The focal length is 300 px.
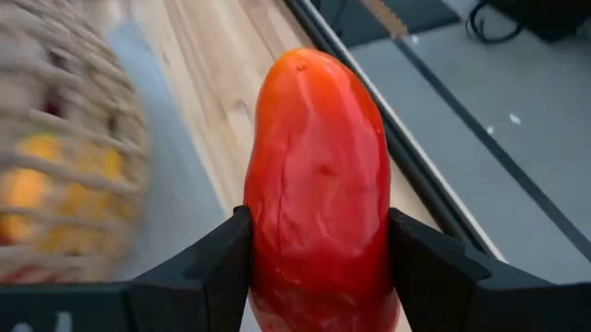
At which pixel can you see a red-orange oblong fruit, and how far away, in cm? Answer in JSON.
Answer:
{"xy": [319, 184], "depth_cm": 9.0}

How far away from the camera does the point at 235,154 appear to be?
33.3 cm

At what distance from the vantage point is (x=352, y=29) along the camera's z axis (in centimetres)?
181.4

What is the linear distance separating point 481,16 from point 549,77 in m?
0.575

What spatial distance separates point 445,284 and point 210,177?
0.915ft

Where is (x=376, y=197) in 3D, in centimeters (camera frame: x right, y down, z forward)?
(2.6, 0.9, 9.2)

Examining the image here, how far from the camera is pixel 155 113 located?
354 mm

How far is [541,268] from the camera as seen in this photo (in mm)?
1159

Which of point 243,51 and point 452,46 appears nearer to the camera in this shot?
point 243,51

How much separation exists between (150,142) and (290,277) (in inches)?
11.73

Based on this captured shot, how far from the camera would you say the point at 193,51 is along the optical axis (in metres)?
0.415

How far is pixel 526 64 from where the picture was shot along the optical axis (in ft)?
5.711

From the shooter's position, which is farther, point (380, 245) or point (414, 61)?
point (414, 61)

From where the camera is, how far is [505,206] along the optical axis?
1.280m

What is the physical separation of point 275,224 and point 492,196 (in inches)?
58.80

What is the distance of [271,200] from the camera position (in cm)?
9.2

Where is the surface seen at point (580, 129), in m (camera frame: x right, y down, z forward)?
(1.466, -0.198, 1.516)

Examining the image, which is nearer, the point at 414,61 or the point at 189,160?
the point at 189,160
